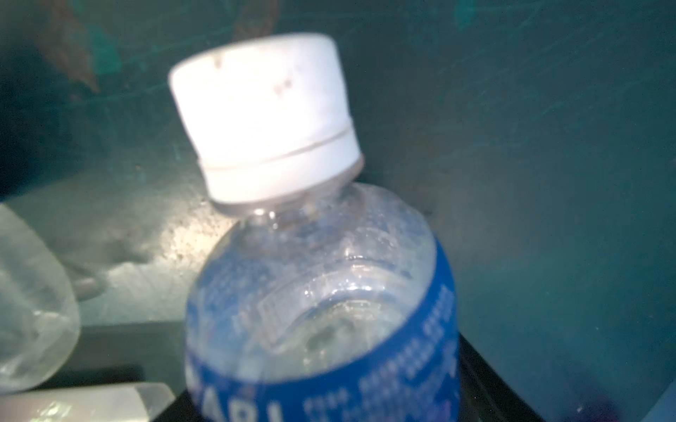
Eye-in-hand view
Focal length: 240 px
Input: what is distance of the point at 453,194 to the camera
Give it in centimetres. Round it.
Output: 10
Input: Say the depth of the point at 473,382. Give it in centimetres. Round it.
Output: 6
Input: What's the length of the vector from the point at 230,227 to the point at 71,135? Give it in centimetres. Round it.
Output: 5
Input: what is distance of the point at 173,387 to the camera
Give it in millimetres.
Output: 118
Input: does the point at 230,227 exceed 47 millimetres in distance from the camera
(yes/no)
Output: Yes
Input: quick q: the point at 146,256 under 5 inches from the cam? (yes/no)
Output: Yes
